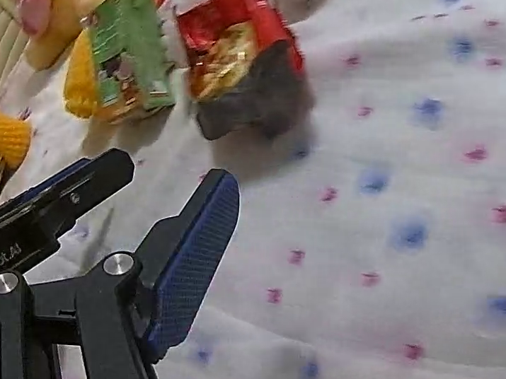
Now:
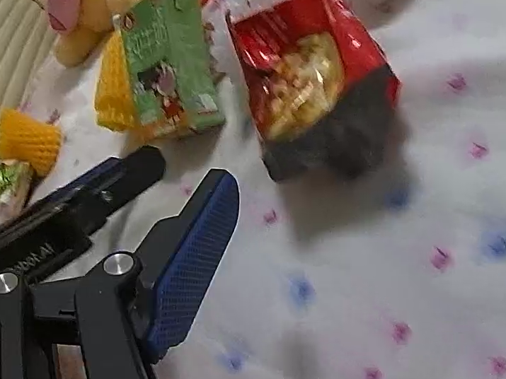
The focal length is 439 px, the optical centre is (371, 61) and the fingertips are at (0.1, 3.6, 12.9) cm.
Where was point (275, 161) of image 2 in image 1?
[208, 124]
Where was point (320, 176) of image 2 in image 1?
[246, 136]
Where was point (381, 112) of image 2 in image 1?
[288, 81]
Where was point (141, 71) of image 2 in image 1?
[105, 61]
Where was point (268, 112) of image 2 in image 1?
[200, 81]
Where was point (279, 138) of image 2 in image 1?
[204, 100]
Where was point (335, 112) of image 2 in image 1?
[249, 79]
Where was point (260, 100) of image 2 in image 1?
[195, 72]
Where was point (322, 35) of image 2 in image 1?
[246, 22]
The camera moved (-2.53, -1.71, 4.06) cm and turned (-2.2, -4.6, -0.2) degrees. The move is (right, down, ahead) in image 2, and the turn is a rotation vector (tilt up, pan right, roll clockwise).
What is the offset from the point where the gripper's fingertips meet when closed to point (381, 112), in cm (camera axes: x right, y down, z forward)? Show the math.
In image 1: (288, 81)
Lens distortion: small
Without the rotation = (288, 81) rotated by (2.2, 4.6, 0.2) degrees = (324, 64)
Shift in x = 324 − 381 = -57 px
Pixels from centre = 324 − 371 = -47 px
Depth = (focal length × move right − pixels from centre × move ahead) ÷ shift = (439 × (-2.53) − (-47) × 4.06) ÷ (-57) = (-1110.67 − (-190.82)) ÷ (-57) = -919.85 ÷ (-57) = 16.1 cm
Right of the camera = (x − centre x) × depth ÷ focal length = (381 − 371) × 16.1 ÷ 439 = 0.4 cm
Down from the camera = (y − centre y) × depth ÷ focal length = (112 − 61) × 16.1 ÷ 439 = 1.9 cm
From the fingertips = (right, down, depth) − fingertips = (0.4, 1.9, 16.1) − (0.1, 3.6, 12.9) = (0.3, -1.7, 3.2) cm
Would closing now pinch that exact spot? no
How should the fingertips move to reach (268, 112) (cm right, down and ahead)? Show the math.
In image 1: (200, 81)
Lens distortion: small
Without the rotation = (200, 81) rotated by (2.2, 4.6, 0.2) degrees = (240, 63)
Shift in y = 63 − 112 = -49 px
Pixels from centre = 63 − 61 = 2 px
Depth = (focal length × move down − pixels from centre × move ahead) ÷ shift = (439 × (-1.71) − 2 × 4.06) ÷ (-49) = (-750.69 − 8.12) ÷ (-49) = -758.81 ÷ (-49) = 15.5 cm
Right of the camera = (x − centre x) × depth ÷ focal length = (268 − 371) × 15.5 ÷ 439 = -3.6 cm
Down from the camera = (y − centre y) × depth ÷ focal length = (112 − 61) × 15.5 ÷ 439 = 1.8 cm
From the fingertips = (right, down, depth) − fingertips = (-3.6, 1.8, 15.5) − (0.1, 3.6, 12.9) = (-3.7, -1.8, 2.6) cm
Would closing now pinch that exact spot? no
